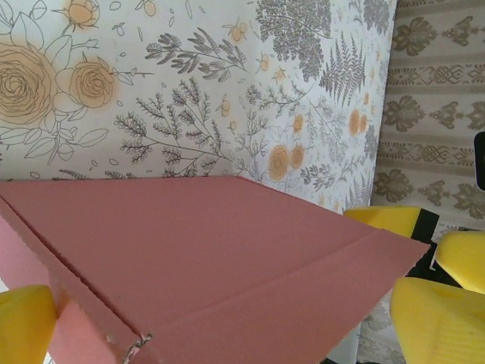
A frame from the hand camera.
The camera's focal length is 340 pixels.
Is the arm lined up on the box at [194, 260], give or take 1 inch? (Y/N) Y
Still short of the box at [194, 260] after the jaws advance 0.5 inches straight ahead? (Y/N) Y
